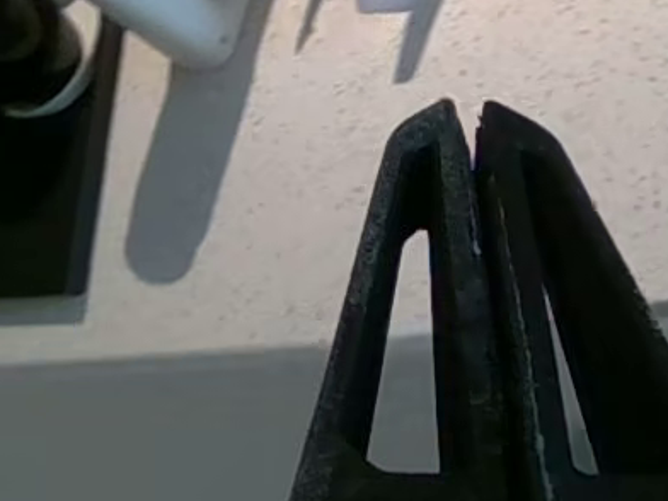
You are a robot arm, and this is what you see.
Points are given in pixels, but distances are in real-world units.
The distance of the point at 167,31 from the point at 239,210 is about 109mm.
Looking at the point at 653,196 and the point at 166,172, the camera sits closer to the point at 653,196.
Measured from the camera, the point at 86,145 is 688mm away.
